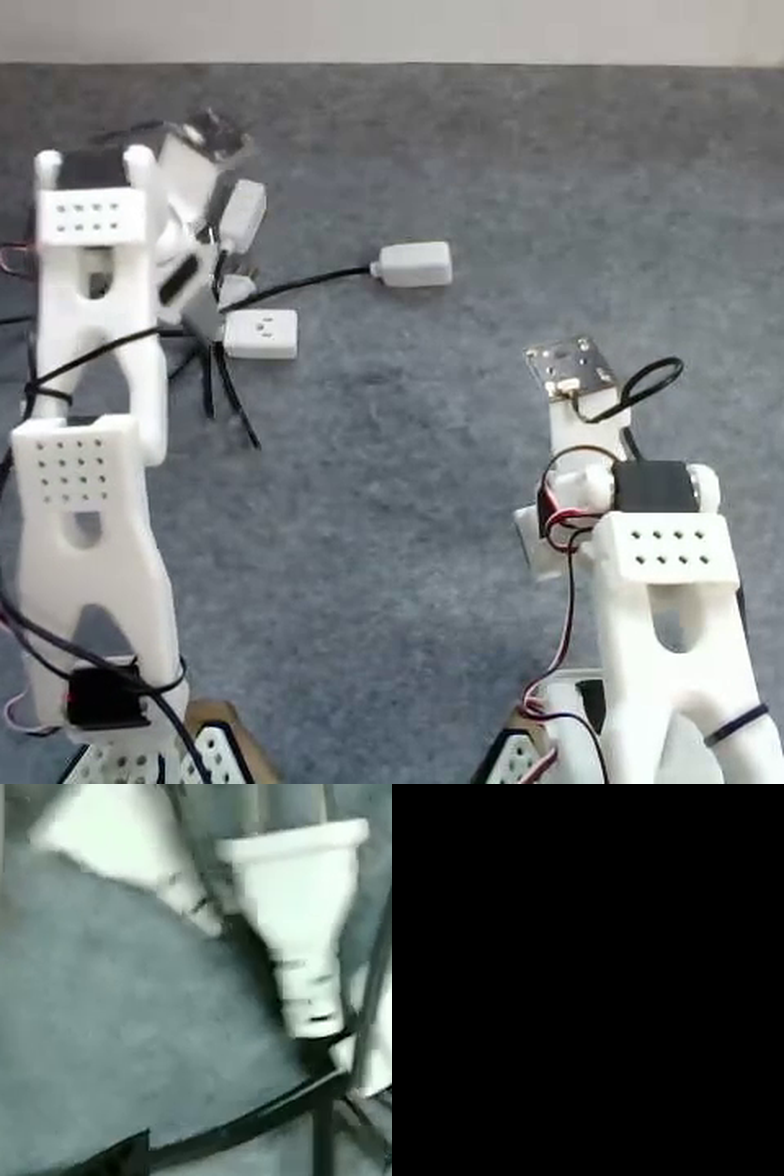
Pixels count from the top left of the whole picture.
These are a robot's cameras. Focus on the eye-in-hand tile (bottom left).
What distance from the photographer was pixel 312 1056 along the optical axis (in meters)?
0.146

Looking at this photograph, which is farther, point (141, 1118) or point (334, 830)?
point (141, 1118)

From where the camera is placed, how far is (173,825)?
0.448 ft

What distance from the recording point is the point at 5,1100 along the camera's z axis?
15.3cm

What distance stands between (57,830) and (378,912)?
0.063 m

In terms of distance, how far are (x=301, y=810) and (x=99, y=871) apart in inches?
1.57

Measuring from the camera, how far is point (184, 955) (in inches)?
5.63

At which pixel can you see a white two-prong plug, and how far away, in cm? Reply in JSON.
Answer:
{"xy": [301, 878], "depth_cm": 12.4}

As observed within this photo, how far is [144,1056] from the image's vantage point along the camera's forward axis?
14.9cm

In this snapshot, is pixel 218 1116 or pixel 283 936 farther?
pixel 218 1116

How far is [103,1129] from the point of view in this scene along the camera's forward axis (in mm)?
153

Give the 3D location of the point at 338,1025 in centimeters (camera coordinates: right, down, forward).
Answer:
(2.7, 0.9, 13.5)

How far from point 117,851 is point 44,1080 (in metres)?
0.051

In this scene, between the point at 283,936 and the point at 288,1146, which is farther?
the point at 288,1146

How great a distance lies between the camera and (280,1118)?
148 mm

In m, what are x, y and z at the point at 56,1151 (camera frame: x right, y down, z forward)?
(-0.031, 0.038, 0.155)

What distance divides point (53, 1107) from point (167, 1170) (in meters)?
0.029

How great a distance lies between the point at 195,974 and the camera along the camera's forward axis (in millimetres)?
144
